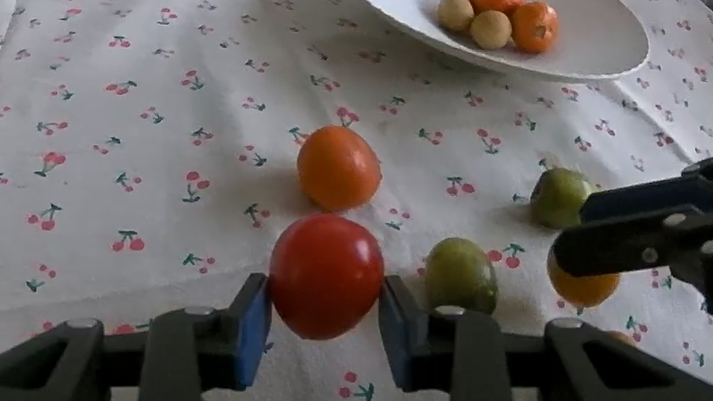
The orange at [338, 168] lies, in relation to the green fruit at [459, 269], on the left side of it in the image.
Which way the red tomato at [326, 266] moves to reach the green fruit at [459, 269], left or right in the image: right.
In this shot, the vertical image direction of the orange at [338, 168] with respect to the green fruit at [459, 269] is up.
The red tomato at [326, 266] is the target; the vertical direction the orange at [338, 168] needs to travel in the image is down.
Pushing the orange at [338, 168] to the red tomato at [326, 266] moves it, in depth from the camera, closer
